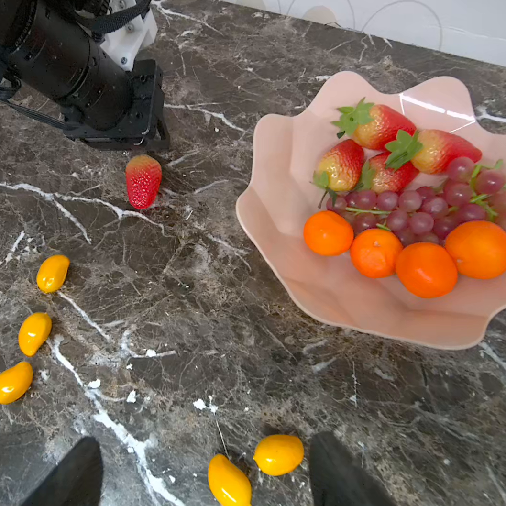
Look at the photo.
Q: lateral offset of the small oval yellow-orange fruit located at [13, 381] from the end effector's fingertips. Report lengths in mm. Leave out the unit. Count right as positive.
-175
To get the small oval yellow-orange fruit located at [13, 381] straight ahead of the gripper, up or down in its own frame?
down
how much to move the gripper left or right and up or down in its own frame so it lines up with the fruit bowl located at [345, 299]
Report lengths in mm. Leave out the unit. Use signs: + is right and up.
[120, -58]
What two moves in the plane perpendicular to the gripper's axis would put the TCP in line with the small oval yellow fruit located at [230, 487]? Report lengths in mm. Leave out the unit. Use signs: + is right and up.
[19, -158]
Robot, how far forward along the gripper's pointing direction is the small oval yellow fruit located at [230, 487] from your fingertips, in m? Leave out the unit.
0.083
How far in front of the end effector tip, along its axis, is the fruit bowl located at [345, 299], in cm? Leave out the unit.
16.8
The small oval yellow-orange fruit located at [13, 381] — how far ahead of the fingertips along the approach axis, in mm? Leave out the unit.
160
